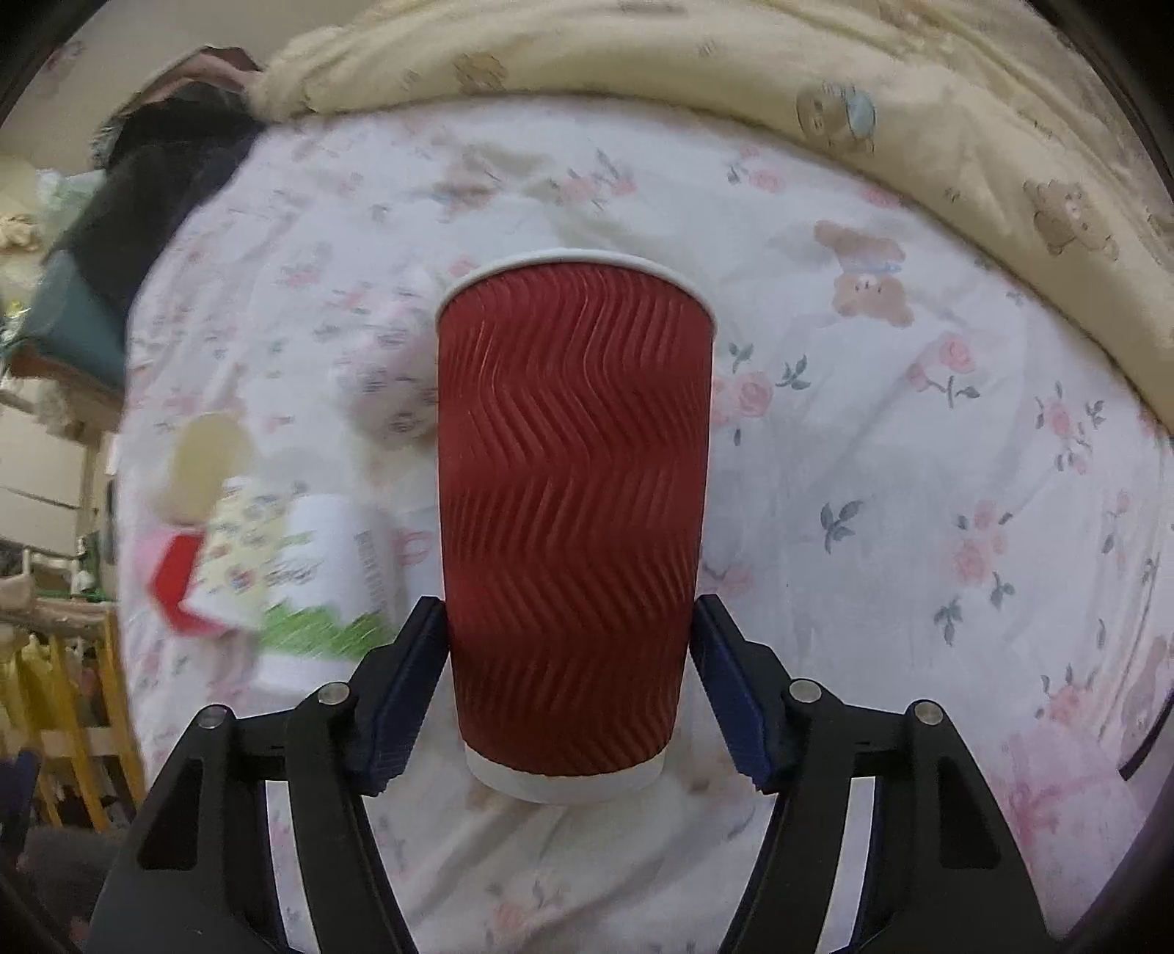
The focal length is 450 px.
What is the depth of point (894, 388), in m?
0.153
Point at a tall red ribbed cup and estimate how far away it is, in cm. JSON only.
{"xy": [577, 369], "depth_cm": 9.2}
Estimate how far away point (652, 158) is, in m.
0.212
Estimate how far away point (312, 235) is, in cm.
30.2
